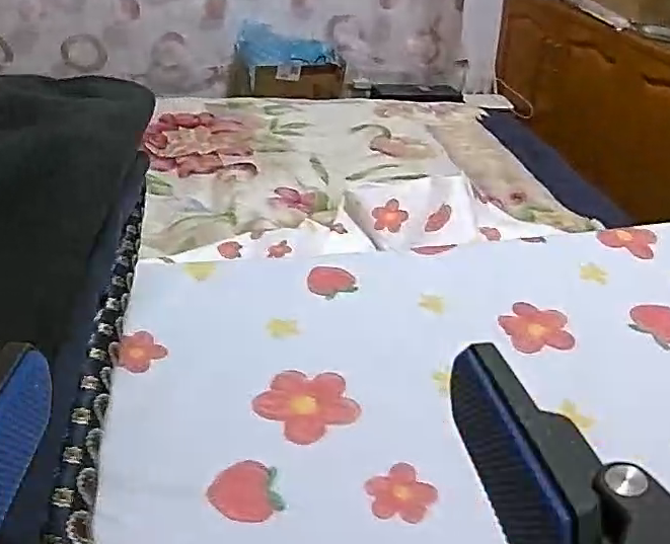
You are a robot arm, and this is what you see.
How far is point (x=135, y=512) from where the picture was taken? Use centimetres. about 25.0 centimetres
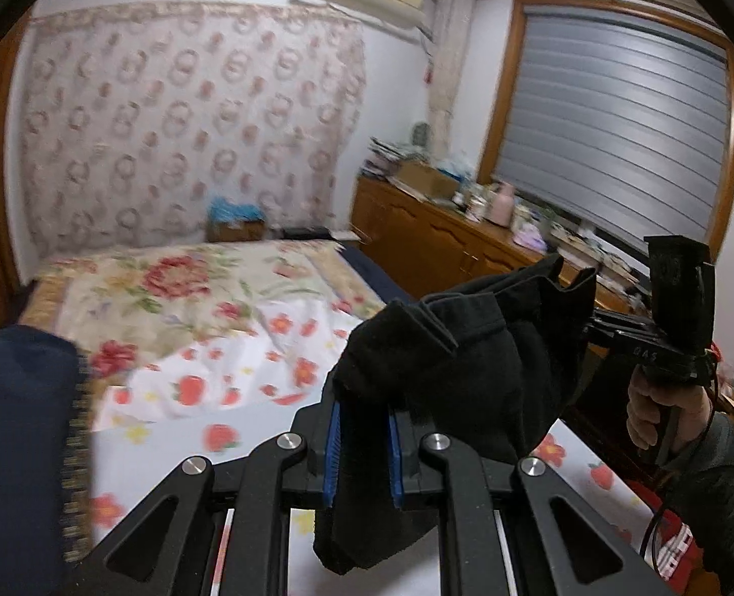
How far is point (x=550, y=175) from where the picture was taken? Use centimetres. about 143.4 centimetres
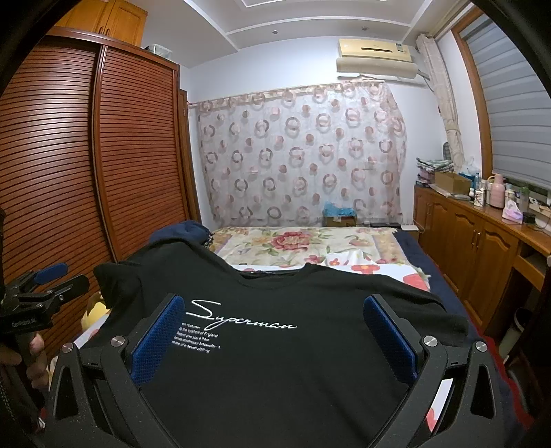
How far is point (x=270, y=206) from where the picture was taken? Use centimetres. about 228.2 centimetres
